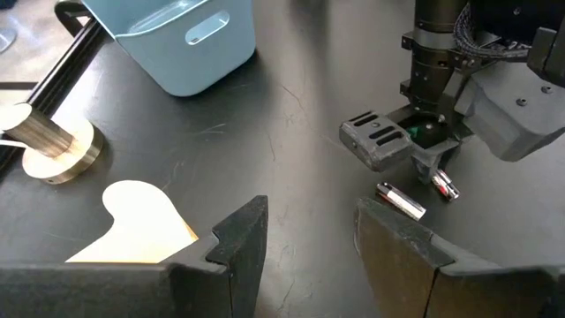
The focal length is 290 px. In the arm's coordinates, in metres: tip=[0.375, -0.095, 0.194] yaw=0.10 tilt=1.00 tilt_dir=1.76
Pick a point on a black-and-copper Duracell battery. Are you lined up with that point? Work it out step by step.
Black-and-copper Duracell battery: pixel (387, 191)
Going straight down, the gripper lands at: (323, 307)
Error right in the image ≈ 0.076 m
Error up in the image ≈ 0.109 m
Image right, in the arm's axes = (cos(yaw), sin(yaw)) = (cos(0.10), sin(0.10)) = (0.995, 0.100)
Image up, in the arm's axes = (-sin(yaw), cos(yaw)) = (-0.100, 0.995)
Move = error right × image right + error up × image up = 0.076 × (0.995, 0.100) + 0.109 × (-0.100, 0.995) = (0.065, 0.116) m
Target = tip + move = (0.375, -0.095) + (0.065, 0.116) = (0.440, 0.021) m
Length of the move = √(0.065² + 0.116²) = 0.133 m
Lined up (within 0.02 m)? 0.133 ≥ 0.02, so no
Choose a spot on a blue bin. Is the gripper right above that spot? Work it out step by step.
Blue bin: pixel (187, 38)
Going straight down, the gripper lands at: (323, 307)
Error right in the image ≈ -0.152 m
Error up in the image ≈ 0.303 m
Image right, in the arm's axes = (cos(yaw), sin(yaw)) = (cos(0.10), sin(0.10)) = (0.995, 0.100)
Image up, in the arm's axes = (-sin(yaw), cos(yaw)) = (-0.100, 0.995)
Move = error right × image right + error up × image up = -0.152 × (0.995, 0.100) + 0.303 × (-0.100, 0.995) = (-0.182, 0.286) m
Target = tip + move = (0.375, -0.095) + (-0.182, 0.286) = (0.193, 0.191) m
Length of the move = √((-0.182)² + 0.286²) = 0.339 m
Lined up (within 0.02 m)? 0.339 ≥ 0.02, so no
